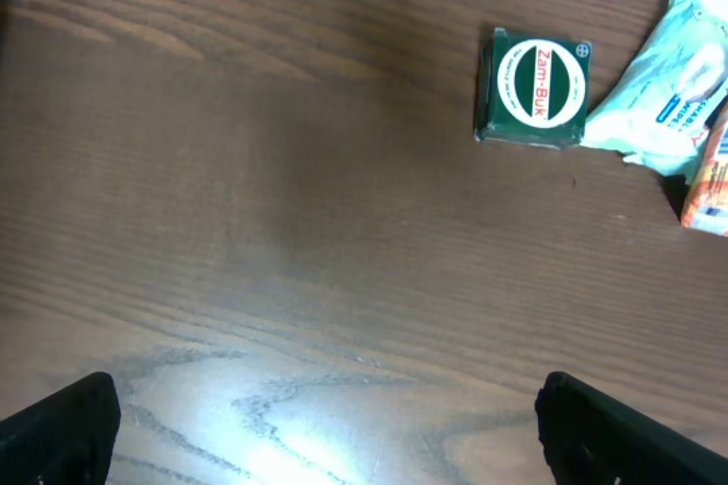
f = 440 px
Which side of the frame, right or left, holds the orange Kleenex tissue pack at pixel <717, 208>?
Right
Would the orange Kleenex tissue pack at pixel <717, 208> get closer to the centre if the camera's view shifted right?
Yes
